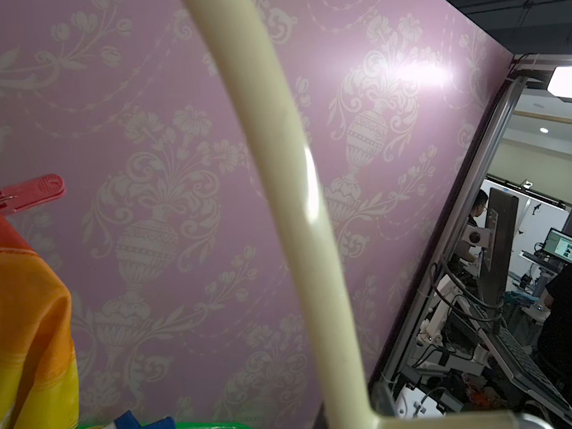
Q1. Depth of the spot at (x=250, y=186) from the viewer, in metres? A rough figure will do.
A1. 0.63m.

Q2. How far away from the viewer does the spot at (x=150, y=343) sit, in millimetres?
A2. 671mm.

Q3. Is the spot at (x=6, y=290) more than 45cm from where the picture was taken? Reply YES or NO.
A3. NO.

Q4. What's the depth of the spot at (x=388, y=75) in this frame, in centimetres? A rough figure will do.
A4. 63cm.

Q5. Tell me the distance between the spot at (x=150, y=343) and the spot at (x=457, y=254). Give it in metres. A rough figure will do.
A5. 0.60m.

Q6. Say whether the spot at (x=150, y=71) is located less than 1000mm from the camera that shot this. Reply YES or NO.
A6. YES.

